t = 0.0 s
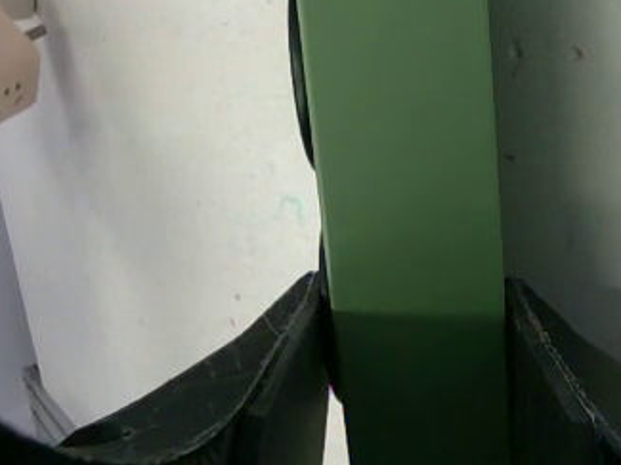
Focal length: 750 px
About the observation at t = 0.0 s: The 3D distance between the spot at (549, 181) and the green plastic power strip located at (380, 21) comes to 5.3 centimetres.
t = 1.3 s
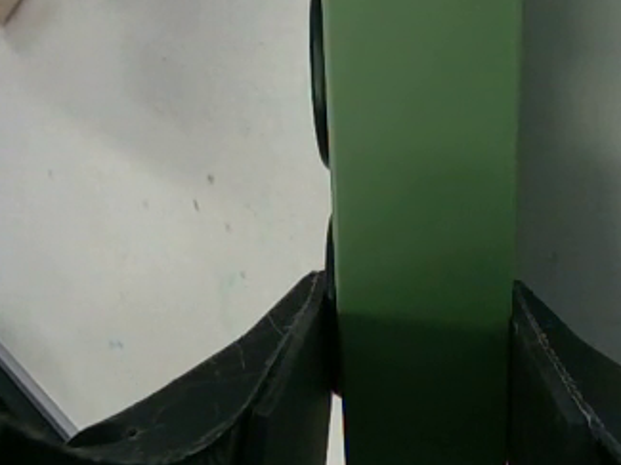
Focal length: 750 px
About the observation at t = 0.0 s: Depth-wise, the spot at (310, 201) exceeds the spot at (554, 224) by 8.2 centimetres.
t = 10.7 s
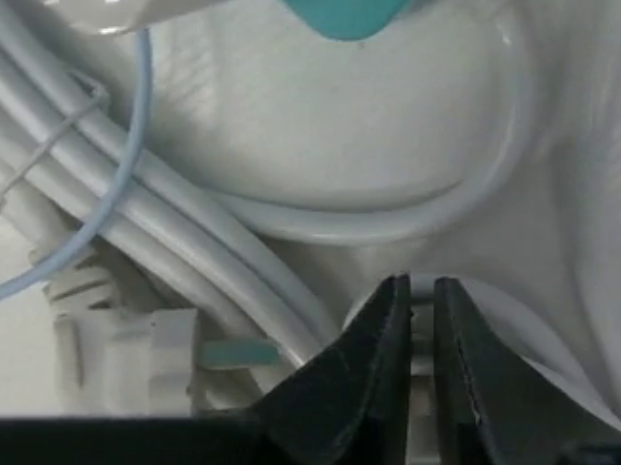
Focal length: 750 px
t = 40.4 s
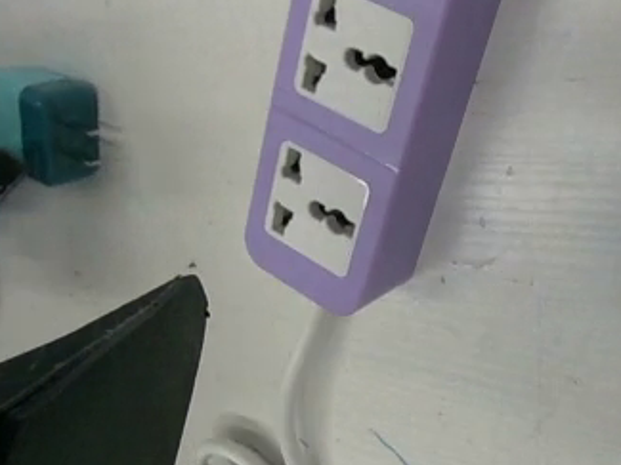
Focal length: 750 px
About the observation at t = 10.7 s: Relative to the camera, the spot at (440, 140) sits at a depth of 15.9 centimetres.
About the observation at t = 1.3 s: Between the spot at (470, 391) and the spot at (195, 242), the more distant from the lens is the spot at (195, 242).
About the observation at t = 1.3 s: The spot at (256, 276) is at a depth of 24.0 centimetres.
